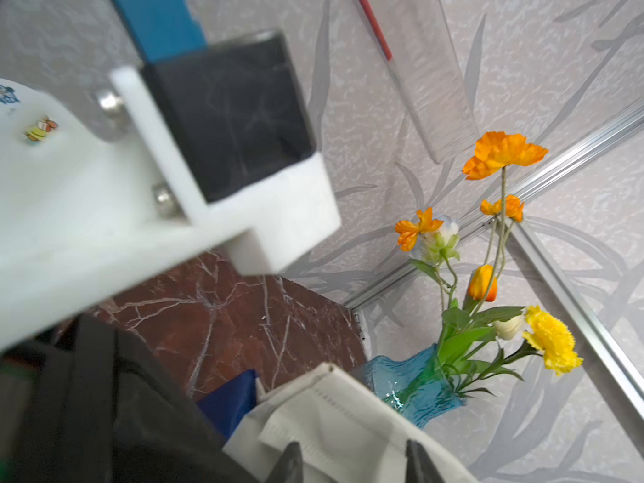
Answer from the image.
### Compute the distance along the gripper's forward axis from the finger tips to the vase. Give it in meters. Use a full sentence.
Depth-wise, along the approach, the vase lies in front of the fingers by 0.248 meters.

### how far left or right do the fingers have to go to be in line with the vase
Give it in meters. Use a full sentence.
The left/right displacement of the vase relative to the tool tip is 0.074 meters right.

